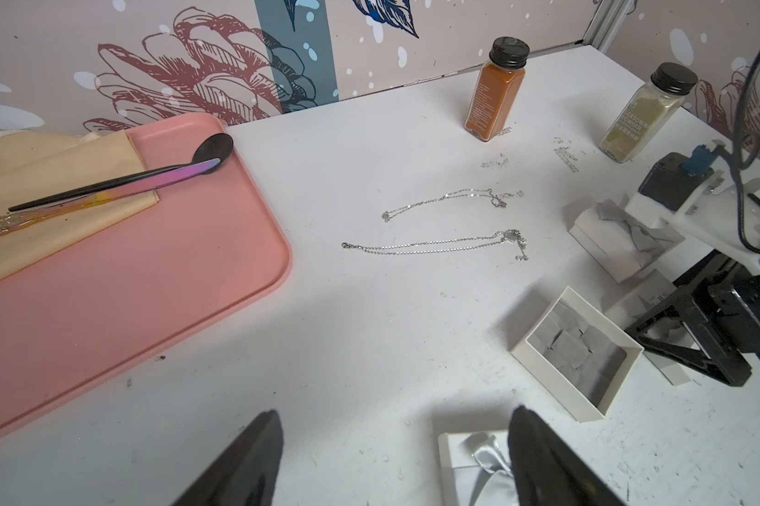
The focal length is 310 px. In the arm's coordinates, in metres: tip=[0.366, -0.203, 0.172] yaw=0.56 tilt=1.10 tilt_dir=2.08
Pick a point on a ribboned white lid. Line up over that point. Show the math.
Ribboned white lid: pixel (475, 471)
Spot straight below the gripper: (374, 462)
Gap right in the image ≈ 0.062 m
Gap up in the image ≈ -0.006 m
Image right, in the arm's axes = (cos(yaw), sin(yaw)) = (cos(0.56), sin(0.56)) = (0.847, 0.531)
Image up, in the arm's axes = (-sin(yaw), cos(yaw)) = (-0.531, 0.847)
Move = gap right × image right + gap up × image up = 0.062 × (0.847, 0.531) + (-0.006) × (-0.531, 0.847) = (0.056, 0.028) m
New position = tip + move = (0.366, -0.203) + (0.056, 0.028) = (0.422, -0.175) m
Distance to move = √(0.056² + 0.028²) = 0.063 m
Already lined up (within 0.02 m)? 0.063 ≥ 0.02, so no
